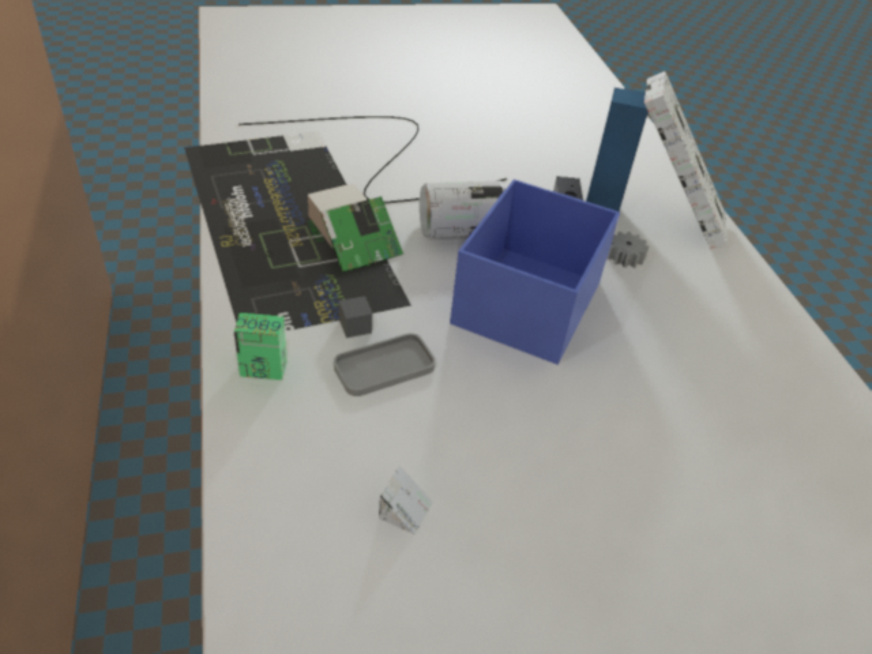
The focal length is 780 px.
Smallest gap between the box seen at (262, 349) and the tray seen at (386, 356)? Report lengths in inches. 2.1 inches
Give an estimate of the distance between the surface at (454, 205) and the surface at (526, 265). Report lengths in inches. 4.9 inches
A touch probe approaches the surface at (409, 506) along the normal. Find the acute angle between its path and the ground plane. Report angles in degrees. 47°
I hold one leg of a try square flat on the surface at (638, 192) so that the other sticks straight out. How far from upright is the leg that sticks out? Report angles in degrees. 0°
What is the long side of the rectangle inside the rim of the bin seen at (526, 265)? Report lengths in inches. 6.5 inches
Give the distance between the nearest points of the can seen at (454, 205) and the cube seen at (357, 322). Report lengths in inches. 6.3 inches
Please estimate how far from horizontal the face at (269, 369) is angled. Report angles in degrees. 90°
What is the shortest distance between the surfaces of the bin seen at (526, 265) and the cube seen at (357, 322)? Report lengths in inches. 3.8 inches
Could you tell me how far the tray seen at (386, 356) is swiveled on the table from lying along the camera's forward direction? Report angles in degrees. 59°
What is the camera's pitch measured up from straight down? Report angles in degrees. 47°
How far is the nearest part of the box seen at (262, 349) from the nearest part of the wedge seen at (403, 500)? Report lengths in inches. 7.4 inches
